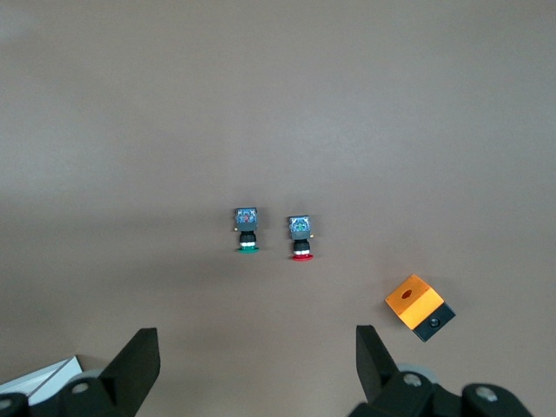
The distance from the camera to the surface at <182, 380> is 25 in.
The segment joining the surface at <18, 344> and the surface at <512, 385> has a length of 37 in.
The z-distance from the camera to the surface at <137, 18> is 22 in.
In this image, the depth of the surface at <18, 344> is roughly 25 in.
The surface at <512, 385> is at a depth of 25 in.
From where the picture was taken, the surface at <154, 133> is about 23 in away.
